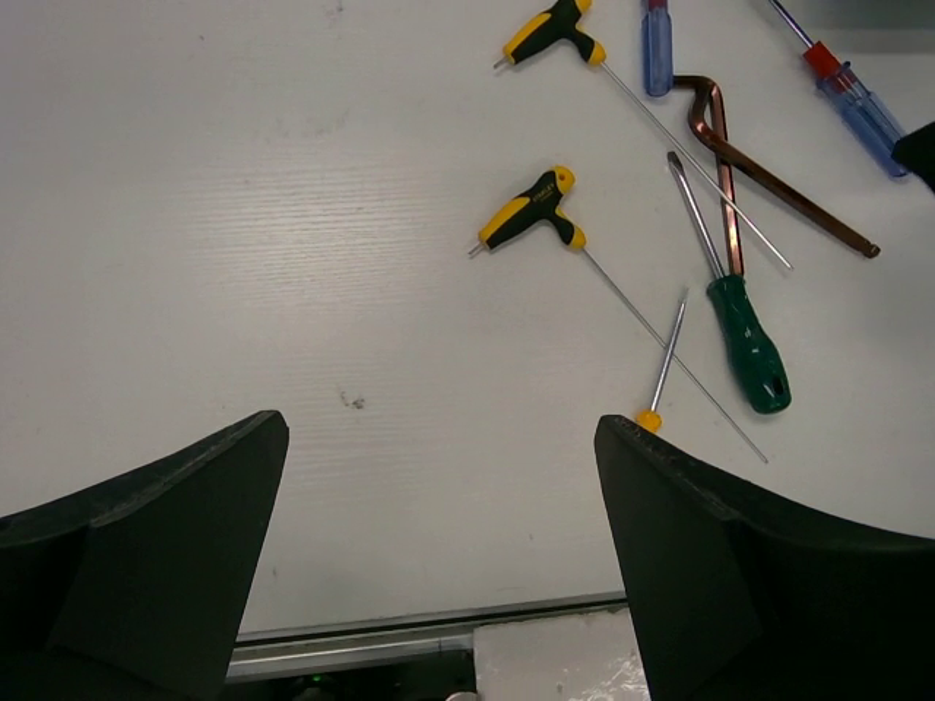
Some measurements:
<question>If the robot finishes with the T-handle seen at (533, 212) and moves on to the hex key seen at (731, 146), is its sideways motion in the image to the left or right?
(A) right (B) left</question>
<answer>A</answer>
<question>Counting items across the picture from one side, which side, left or right, should you count from for the T-handle seen at (533, 212) to be counted before the hex key seen at (731, 146)?
(A) right (B) left</question>
<answer>B</answer>
<question>Suppose a camera move to centre the green screwdriver seen at (748, 343) is too small. Which side of centre will the green screwdriver seen at (748, 343) still be on, left or right?
(A) left (B) right</question>
<answer>B</answer>
<question>Is the green screwdriver seen at (748, 343) closer to the image's right edge than to its left edge?
(A) yes (B) no</question>
<answer>A</answer>
